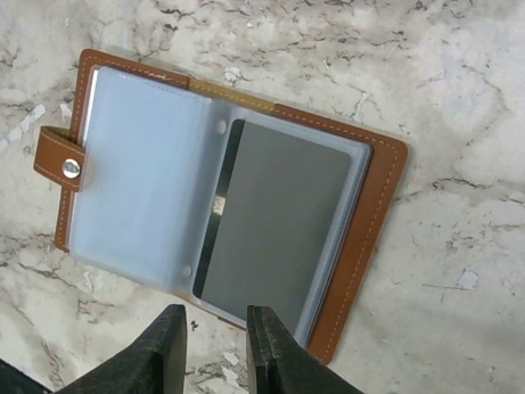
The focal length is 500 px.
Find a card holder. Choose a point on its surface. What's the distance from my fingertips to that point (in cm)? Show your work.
Where the fingertips would meet: at (217, 315), depth ≈ 14.9 cm
Card holder: at (228, 190), depth ≈ 21.6 cm
Forward = object depth - fingertip depth = 21.6 - 14.9 = 6.7 cm
Right of the fingertips ≈ 0.1 cm
Down from the fingertips ≈ -4.6 cm
Straight-line distance = sqrt(forward^2 + right^2 + down^2) = sqrt(6.7^2 + 0.1^2 + (-4.6)^2) = 8.1 cm
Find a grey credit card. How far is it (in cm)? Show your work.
Pixel: (285, 173)
Edge pixels: (241, 318), (293, 136)
Span in the image = sqrt((293 - 241)^2 + (318 - 136)^2) = 189 px
Real span ≈ 8.4 cm
Distance = focal length * real span / span in the image = 500 * 8.4 / 189 = 22.2 cm
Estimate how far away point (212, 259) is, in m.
0.23
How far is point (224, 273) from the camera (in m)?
0.23
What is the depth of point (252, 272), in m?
0.22
